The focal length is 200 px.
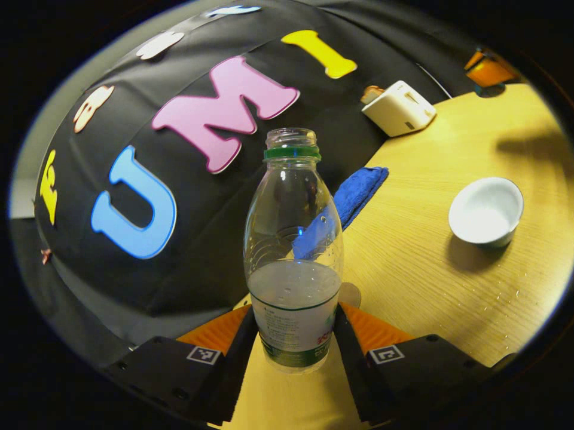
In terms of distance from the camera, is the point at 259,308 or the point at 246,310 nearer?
the point at 259,308

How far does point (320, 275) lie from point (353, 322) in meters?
0.048

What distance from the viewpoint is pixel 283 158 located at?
9.4 centimetres

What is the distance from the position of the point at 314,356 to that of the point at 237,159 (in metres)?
0.495

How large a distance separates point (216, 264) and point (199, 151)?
38.2 centimetres

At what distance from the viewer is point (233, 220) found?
1.742 feet

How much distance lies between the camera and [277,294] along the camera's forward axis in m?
0.093

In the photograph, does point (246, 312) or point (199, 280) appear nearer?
point (246, 312)

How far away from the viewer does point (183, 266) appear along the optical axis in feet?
1.739

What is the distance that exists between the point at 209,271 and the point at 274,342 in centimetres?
52.8

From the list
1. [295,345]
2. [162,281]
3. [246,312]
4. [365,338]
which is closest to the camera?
[365,338]

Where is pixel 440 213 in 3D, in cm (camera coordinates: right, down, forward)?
(21.6, -0.4, 20.9)

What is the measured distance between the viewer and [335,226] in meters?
0.097

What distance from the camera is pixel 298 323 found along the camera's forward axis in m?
0.093

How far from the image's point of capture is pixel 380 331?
0.082 meters

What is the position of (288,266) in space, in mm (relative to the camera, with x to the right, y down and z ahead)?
(0, 28, 92)

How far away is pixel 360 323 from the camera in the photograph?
0.095 meters

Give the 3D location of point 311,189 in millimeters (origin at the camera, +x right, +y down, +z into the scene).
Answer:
(12, -14, 93)

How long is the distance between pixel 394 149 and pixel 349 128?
159mm

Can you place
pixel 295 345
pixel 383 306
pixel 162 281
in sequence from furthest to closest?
pixel 162 281 → pixel 383 306 → pixel 295 345

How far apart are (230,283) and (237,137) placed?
1.709 feet

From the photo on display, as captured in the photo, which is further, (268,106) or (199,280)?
(199,280)

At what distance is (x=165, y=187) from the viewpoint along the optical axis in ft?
1.469
